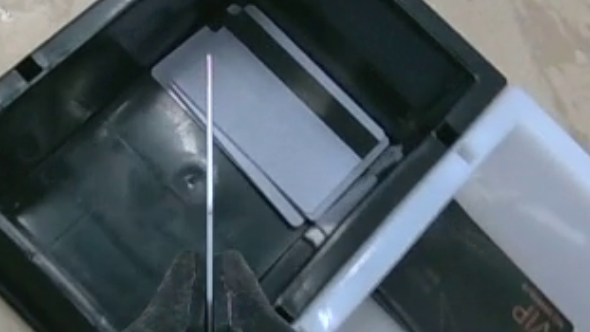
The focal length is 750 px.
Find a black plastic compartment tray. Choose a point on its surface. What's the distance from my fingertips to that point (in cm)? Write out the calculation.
Where the fingertips would meet: at (209, 266), depth ≈ 15.0 cm
Black plastic compartment tray: at (65, 190), depth ≈ 30.7 cm
Forward = object depth − fingertip depth = 30.7 − 15.0 = 15.7 cm
Right of the fingertips ≈ -6.1 cm
Down from the fingertips ≈ -1.4 cm
Distance = √(forward² + right² + down²) = √(15.7² + (-6.1)² + (-1.4)²) = 16.9 cm
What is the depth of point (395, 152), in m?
0.325
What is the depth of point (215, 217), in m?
0.314
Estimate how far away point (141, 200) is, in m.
0.311
